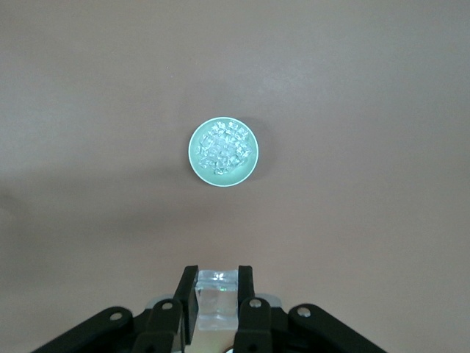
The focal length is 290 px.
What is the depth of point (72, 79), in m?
0.566
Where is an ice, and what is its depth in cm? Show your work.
Position in the image: (224, 149)
Opposite edges: (205, 168), (244, 127)
Size in the image = √((244 − 205)² + (168 − 127)²) = 57 px
Physical size ≈ 11.3 cm
Distance = focal length × physical size / size in the image = 290 × 11.3 / 57 = 57.5 cm
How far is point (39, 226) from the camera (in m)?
0.630
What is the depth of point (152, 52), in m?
0.556
